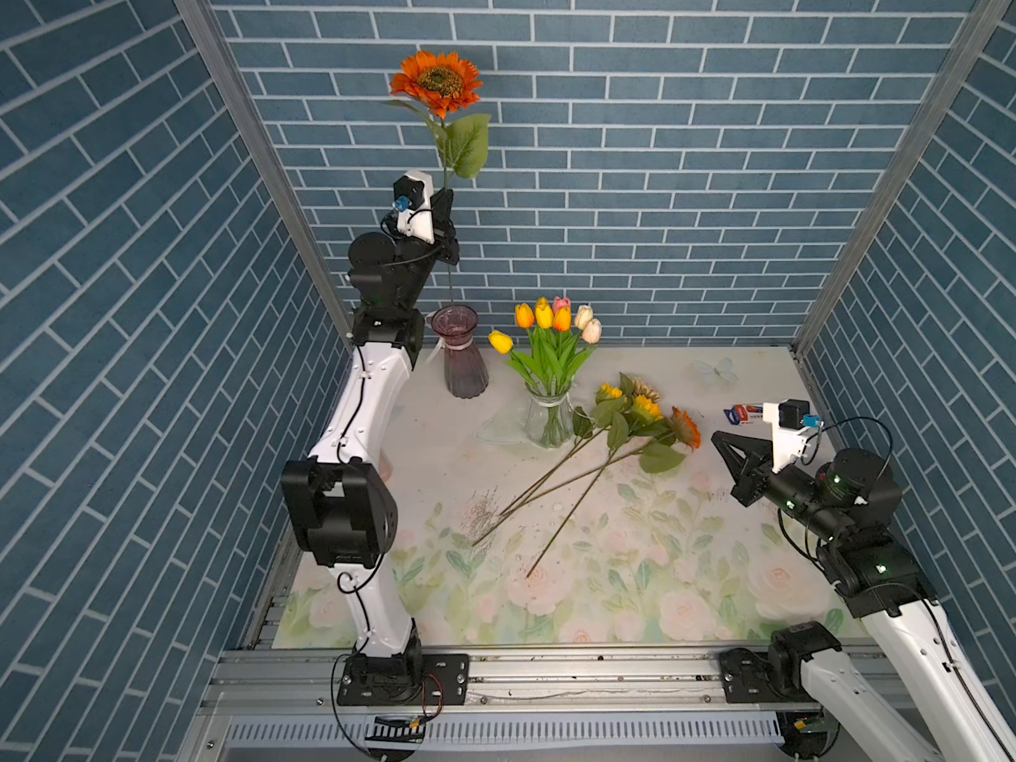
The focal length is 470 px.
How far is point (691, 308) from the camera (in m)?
1.179
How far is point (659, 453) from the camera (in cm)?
102.0
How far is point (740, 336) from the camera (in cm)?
125.3
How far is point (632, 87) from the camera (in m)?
0.800
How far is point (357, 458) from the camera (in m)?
0.500
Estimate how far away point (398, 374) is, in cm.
60.6
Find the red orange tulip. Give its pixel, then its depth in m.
(561, 317), 0.844 m
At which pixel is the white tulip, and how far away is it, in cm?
(583, 315), 86.7 cm
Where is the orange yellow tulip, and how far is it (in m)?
(544, 312), 0.859 m
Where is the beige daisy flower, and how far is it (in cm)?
(640, 387), 106.7 cm
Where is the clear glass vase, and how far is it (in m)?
(550, 423), 1.016 m
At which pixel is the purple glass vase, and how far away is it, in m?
(467, 379), 1.084 m
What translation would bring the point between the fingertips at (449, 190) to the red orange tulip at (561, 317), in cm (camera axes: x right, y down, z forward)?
17.0, 17.4, 12.9
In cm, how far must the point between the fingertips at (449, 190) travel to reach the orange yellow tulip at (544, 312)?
25.9
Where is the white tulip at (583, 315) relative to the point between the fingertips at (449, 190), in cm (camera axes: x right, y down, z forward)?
21.1, 16.8, 15.2
